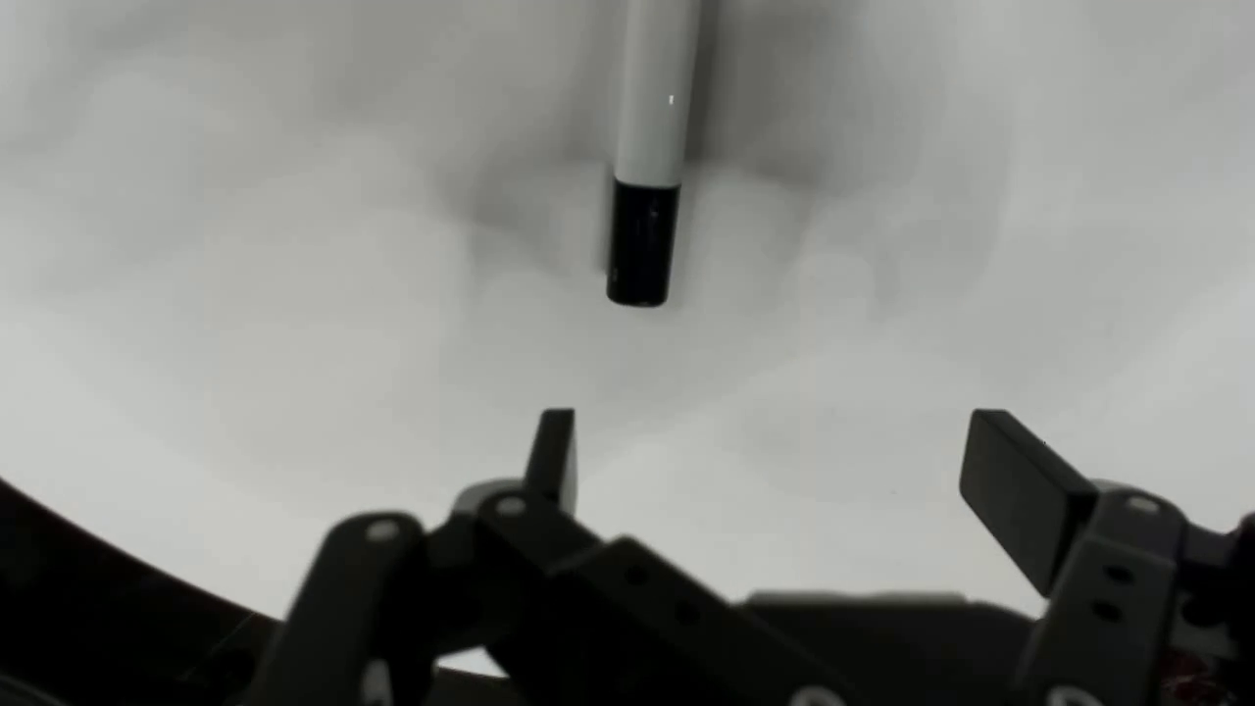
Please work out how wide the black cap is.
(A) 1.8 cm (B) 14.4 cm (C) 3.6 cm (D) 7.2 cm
A
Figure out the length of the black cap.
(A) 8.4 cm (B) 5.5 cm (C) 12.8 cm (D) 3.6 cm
D
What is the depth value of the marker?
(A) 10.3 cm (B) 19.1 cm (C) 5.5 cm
B
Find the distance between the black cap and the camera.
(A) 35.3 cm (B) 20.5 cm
B
